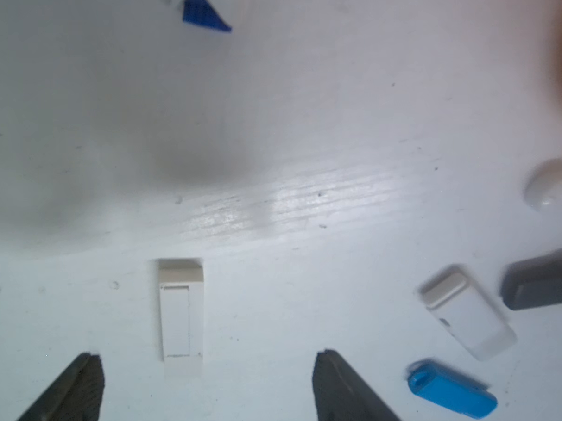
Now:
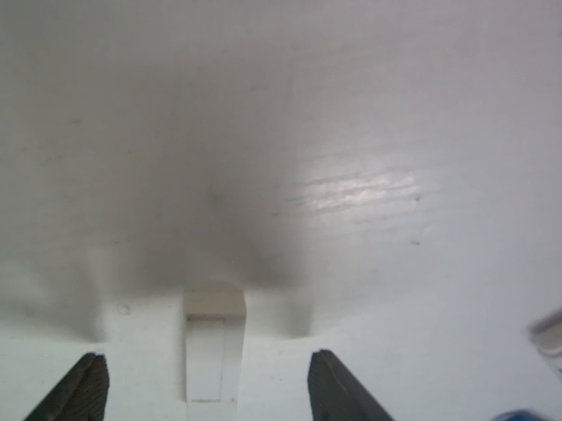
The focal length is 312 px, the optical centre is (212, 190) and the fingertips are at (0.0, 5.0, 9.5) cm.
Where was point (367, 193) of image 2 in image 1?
[283, 191]
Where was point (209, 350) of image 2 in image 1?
[179, 314]
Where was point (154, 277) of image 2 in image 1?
[136, 259]
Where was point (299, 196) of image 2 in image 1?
[236, 195]
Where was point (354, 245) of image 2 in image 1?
[279, 230]
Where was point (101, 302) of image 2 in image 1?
[96, 279]
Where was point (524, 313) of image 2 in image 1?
[411, 278]
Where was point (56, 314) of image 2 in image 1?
[62, 291]
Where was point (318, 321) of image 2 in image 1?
[260, 288]
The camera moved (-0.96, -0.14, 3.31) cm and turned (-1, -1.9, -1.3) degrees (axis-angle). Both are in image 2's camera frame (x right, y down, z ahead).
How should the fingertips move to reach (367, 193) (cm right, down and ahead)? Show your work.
Match in image 1: (283, 191)
Lens distortion: small
Corrected for the turn = (283, 191) rotated by (1, 1.9, 1.3) degrees = (294, 187)
Disparity in x = 294 − 367 = -73 px
Pixels from centre = 294 − 212 = 82 px
Depth = (focal length × move right − pixels from centre × move ahead) ÷ disparity = (312 × (-0.96) − 82 × 3.31) ÷ (-73) = (-299.52 − 271.42) ÷ (-73) = -570.94 ÷ (-73) = 7.8 cm
Right of the camera = (x − centre x) × depth ÷ focal length = (367 − 212) × 7.8 ÷ 312 = 3.9 cm
Down from the camera = (y − centre y) × depth ÷ focal length = (193 − 190) × 7.8 ÷ 312 = 0.1 cm
Offset = (right, down, depth) − fingertips = (3.9, 0.1, 7.8) − (0.0, 5.0, 9.5) = (3.9, -4.9, -1.7) cm
Between the fingers? no
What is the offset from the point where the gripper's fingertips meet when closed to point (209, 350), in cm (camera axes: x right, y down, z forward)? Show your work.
Match in image 1: (179, 314)
Lens distortion: small
Corrected for the turn = (179, 314) rotated by (1, 1.9, 1.3) degrees = (187, 307)
Disparity in y = 307 − 350 = -43 px
Pixels from centre = 307 − 190 = 117 px
Depth = (focal length × move down − pixels from centre × move ahead) ÷ disparity = (312 × (-0.14) − 117 × 3.31) ÷ (-43) = (-43.68 − 387.27) ÷ (-43) = -430.95 ÷ (-43) = 10.0 cm
Right of the camera ≈ -0.1 cm
Down from the camera ≈ 4.8 cm
Offset = (right, down, depth) − fingertips = (-0.1, 4.8, 10.0) − (0.0, 5.0, 9.5) = (-0.1, -0.2, 0.5) cm
Between the fingers? maybe
